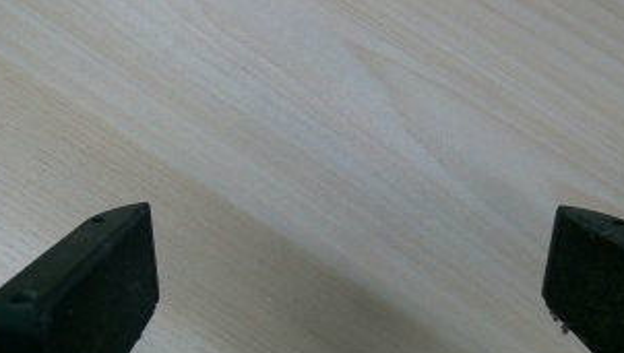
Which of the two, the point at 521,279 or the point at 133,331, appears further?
the point at 521,279

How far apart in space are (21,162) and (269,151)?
3.08 inches

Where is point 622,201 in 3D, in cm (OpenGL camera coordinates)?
(10.9, -0.9, -15.6)

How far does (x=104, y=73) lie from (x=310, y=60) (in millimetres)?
69

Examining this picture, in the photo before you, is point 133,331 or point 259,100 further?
point 259,100

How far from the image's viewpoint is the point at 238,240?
0.142 meters

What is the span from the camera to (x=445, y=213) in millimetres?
150

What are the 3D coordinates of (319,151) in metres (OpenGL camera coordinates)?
(0.002, 0.008, -0.150)

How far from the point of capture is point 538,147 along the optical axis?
15.8 cm

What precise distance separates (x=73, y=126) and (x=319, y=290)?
0.095 meters

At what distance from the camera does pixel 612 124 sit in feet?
0.533

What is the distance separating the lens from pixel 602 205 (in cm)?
15.5

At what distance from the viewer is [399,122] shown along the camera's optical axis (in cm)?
15.5

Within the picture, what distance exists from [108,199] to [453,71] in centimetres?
12.4

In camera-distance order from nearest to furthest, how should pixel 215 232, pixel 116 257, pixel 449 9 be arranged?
pixel 116 257
pixel 215 232
pixel 449 9

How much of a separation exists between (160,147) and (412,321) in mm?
98

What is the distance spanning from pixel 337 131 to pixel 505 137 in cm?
5.9

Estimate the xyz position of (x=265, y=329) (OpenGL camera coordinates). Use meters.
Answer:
(-0.014, -0.047, -0.137)

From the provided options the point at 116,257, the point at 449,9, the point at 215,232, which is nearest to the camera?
the point at 116,257

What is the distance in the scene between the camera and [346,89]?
156 millimetres

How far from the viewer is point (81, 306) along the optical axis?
6.5cm

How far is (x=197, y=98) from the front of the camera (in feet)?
0.494

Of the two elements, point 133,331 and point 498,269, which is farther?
point 498,269
